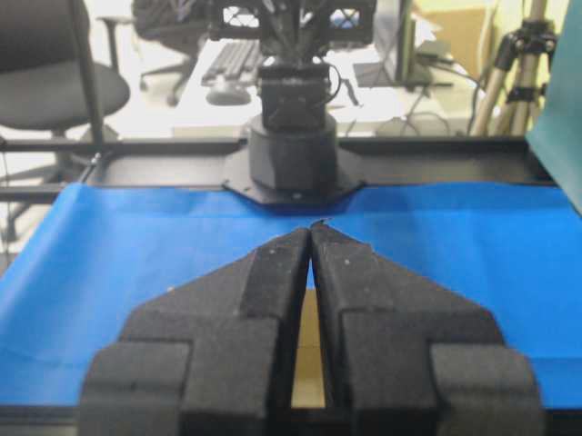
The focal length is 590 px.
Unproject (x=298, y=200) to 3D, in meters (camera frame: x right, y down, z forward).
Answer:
(0.011, -0.026, 0.585)

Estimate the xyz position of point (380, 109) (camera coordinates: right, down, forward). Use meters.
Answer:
(0.183, -0.230, 1.163)

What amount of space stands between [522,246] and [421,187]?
0.13m

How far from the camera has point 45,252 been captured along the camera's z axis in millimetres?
550

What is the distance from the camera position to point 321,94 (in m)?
0.55

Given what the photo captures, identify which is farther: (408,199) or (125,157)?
(125,157)

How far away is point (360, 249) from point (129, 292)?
1.316 feet

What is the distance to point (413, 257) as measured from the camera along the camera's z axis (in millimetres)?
506

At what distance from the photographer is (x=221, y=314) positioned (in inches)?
3.65

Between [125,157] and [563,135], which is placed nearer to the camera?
[563,135]

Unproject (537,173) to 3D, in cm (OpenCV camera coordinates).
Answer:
(27.4, -5.8, 64.7)

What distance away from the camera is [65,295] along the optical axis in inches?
19.43

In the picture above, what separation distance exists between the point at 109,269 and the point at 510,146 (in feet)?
1.56

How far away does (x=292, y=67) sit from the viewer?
21.20 inches

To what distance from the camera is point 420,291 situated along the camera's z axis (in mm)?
105

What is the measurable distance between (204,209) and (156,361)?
536mm

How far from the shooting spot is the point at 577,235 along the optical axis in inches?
20.78

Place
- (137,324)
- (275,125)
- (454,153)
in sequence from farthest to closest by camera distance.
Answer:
(454,153) > (275,125) > (137,324)

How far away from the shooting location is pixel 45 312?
477 mm

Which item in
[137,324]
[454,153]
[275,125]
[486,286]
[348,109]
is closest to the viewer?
[137,324]

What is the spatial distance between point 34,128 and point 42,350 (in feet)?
4.11

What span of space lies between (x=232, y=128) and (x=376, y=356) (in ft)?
3.37

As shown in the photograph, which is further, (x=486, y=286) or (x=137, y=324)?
(x=486, y=286)
